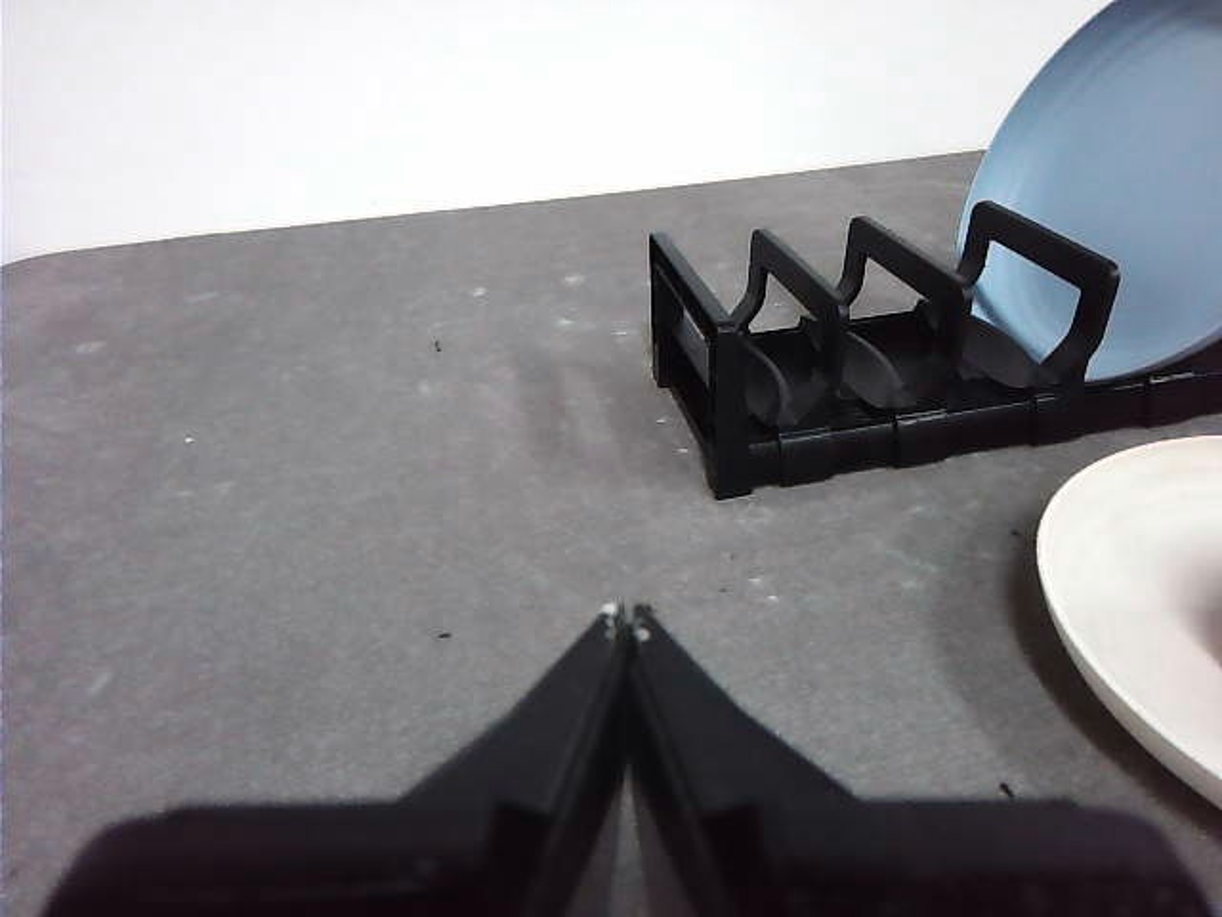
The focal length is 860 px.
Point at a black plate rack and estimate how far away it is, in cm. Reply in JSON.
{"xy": [816, 400], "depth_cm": 36.2}
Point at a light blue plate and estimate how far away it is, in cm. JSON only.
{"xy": [1104, 153], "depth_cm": 42.5}
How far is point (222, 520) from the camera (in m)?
0.362
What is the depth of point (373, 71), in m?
0.675
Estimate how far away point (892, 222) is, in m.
0.646
